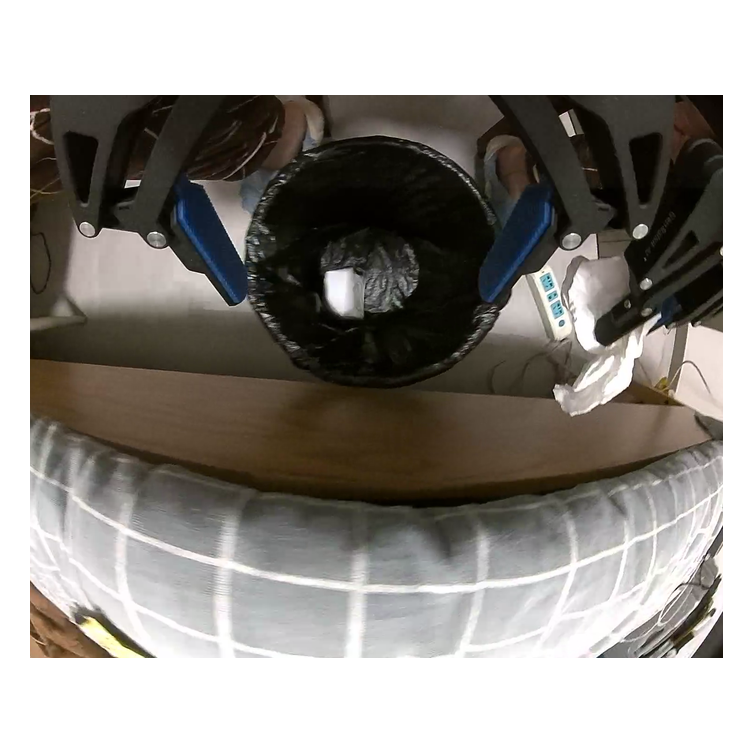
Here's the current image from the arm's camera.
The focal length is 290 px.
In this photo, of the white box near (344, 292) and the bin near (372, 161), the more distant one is the white box.
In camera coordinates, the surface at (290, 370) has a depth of 553 mm.
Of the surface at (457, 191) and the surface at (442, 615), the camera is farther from the surface at (457, 191).
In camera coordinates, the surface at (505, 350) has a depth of 578 mm.
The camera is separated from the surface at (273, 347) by 537 mm.
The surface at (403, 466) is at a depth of 170 mm.
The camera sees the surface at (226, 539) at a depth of 82 mm.
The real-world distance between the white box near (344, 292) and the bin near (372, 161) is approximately 201 mm.
